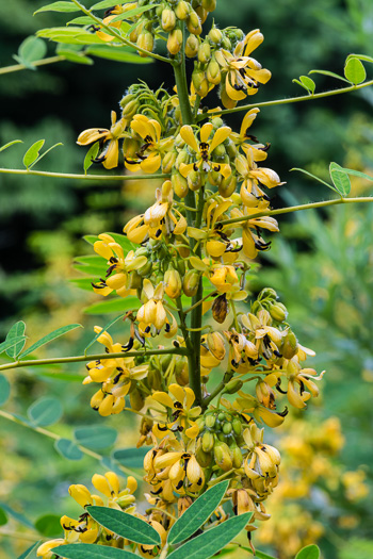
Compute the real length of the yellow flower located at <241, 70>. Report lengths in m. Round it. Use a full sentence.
The longest measurement of the yellow flower located at <241, 70> is around 0.03 m.

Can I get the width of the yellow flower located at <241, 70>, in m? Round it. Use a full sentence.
The width of the yellow flower located at <241, 70> is 0.02 m.

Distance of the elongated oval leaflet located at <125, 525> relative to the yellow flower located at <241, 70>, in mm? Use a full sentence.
distance from the yellow flower located at <241, 70> to the elongated oval leaflet located at <125, 525> is roughly 167 mm

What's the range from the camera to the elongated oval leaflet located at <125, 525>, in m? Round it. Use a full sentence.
Looking through the camera, the elongated oval leaflet located at <125, 525> is about 0.29 m away.

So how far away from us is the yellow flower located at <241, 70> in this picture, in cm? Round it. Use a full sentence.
The z-distance from the camera to the yellow flower located at <241, 70> is 32 cm.

